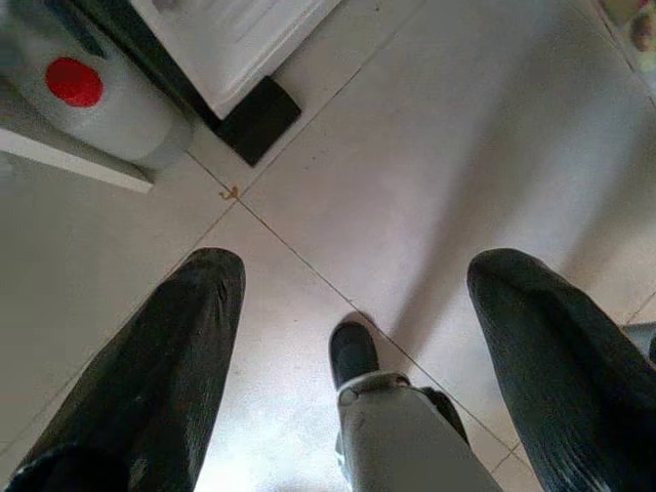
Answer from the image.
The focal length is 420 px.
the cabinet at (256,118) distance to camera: 0.569 meters.
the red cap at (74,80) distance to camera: 0.357 meters.
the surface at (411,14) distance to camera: 0.617 meters.
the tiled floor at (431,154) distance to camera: 0.620 meters.
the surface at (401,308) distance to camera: 0.621 meters.
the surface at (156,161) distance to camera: 0.554 meters.
